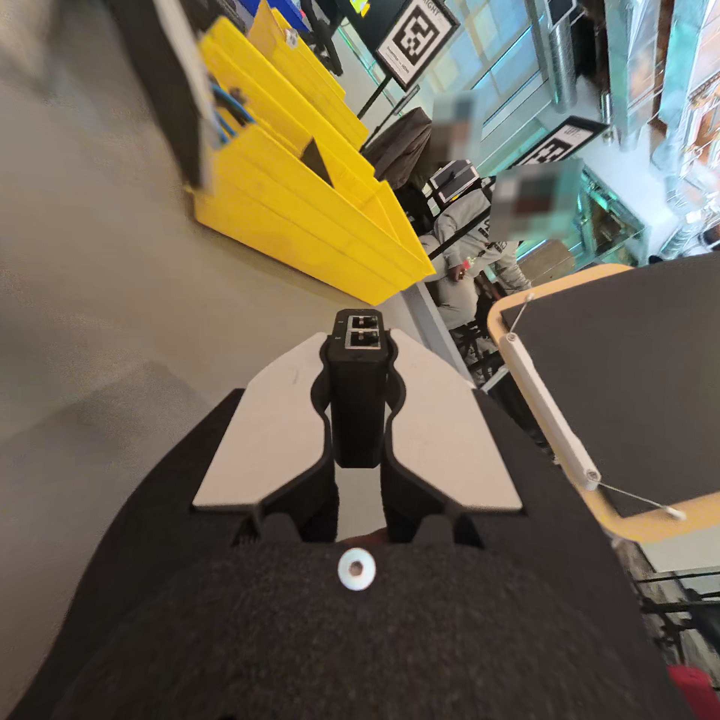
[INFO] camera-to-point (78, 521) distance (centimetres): 13
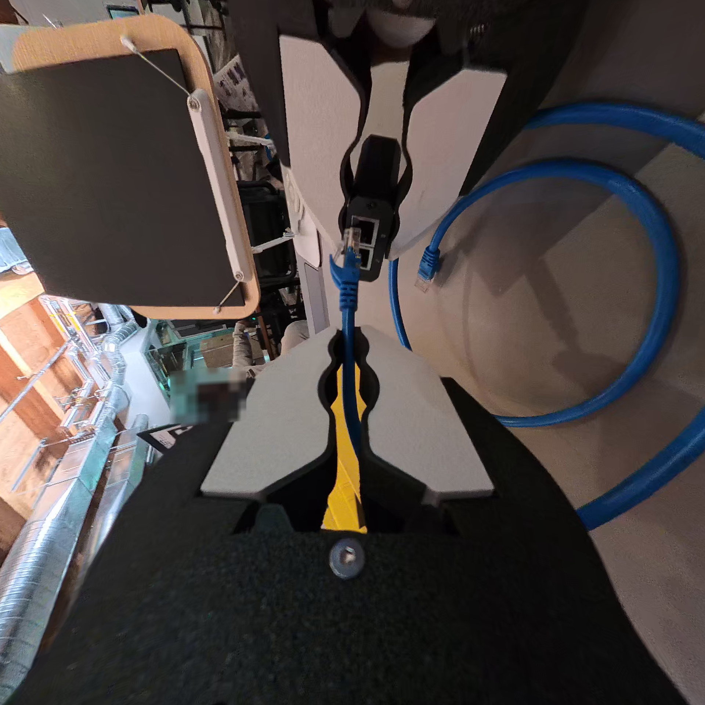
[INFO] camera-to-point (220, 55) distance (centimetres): 427
